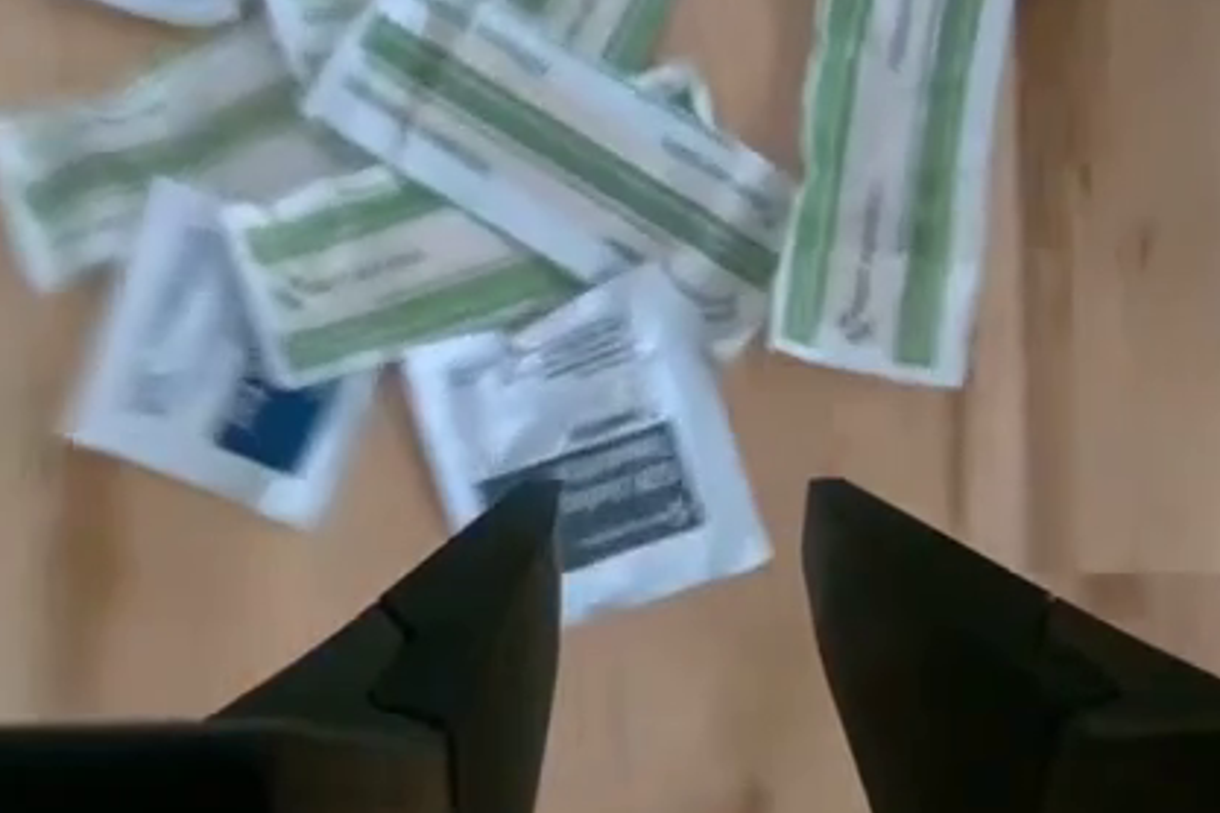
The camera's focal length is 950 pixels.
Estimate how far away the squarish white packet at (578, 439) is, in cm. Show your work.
True size ≈ 5.2 cm
Opposite edges: (543, 321), (629, 604)
Size in the image = √((629 − 543)² + (604 − 321)²) = 296 px
Distance = focal length × true size ÷ size in the image = 950 × 5.2 ÷ 296 = 16.7 cm
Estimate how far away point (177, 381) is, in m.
0.170
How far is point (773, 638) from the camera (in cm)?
16.4
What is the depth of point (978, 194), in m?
0.165
